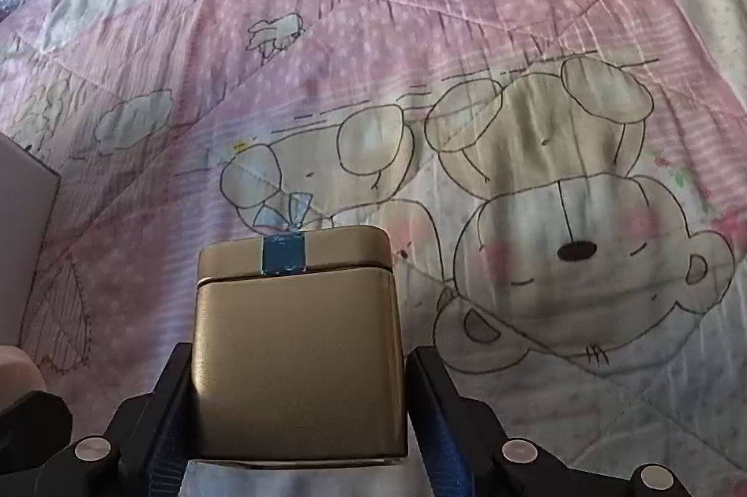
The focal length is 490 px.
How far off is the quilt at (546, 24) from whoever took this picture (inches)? Along the camera's viewing axis, the quilt at (546, 24) is 7.6 in out.
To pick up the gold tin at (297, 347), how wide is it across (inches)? The width of the gold tin at (297, 347) is 1.8 in.
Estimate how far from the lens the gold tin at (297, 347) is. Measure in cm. The gold tin at (297, 347) lies at roughly 10.0 cm from the camera.
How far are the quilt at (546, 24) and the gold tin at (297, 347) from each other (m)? Between the quilt at (546, 24) and the gold tin at (297, 347), the distance is 0.192 m.
